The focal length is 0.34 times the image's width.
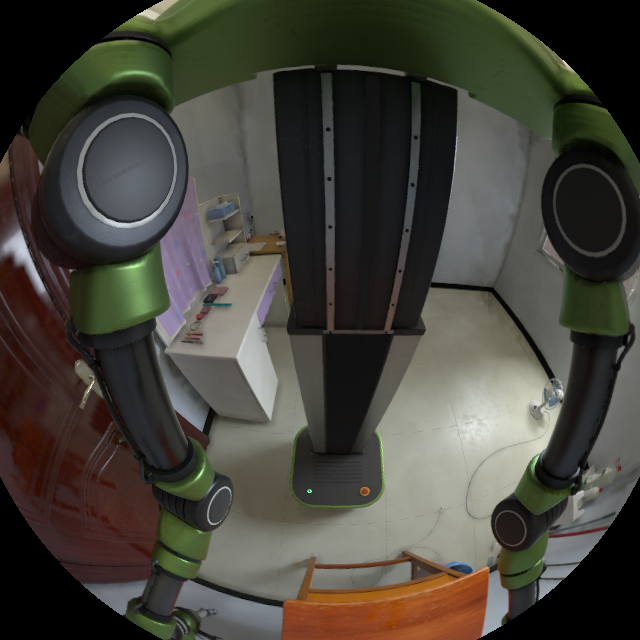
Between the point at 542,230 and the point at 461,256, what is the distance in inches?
46.25

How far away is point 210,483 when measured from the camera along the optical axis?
18.9cm

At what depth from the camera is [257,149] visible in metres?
1.571

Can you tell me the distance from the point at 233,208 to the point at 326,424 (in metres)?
1.412

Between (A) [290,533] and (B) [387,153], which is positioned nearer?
(B) [387,153]

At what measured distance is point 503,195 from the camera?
1.568 meters

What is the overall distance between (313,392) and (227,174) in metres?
1.828

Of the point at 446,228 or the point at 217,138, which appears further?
the point at 446,228

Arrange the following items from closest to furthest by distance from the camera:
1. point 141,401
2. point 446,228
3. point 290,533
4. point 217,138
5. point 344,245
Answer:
point 141,401
point 344,245
point 290,533
point 217,138
point 446,228

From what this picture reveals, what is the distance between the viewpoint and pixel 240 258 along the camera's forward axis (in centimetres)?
139.4

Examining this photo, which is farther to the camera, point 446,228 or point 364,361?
point 446,228

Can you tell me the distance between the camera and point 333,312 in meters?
0.336

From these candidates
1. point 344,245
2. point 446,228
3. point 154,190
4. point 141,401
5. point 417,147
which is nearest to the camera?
point 154,190

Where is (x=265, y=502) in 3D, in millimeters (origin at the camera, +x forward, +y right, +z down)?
(921, -324, 1084)

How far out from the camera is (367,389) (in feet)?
1.607

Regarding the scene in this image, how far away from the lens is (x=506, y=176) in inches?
55.17

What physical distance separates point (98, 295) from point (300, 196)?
0.225 m

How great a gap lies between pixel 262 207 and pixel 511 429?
10.232ft

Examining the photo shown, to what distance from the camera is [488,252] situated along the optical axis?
2.098 meters

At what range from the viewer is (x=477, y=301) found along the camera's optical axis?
2.308m

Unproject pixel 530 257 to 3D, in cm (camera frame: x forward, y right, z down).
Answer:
(159.9, 251.4, -74.6)

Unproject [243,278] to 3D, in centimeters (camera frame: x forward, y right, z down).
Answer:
(132.5, -50.0, -27.1)

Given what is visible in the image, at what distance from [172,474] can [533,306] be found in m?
3.068
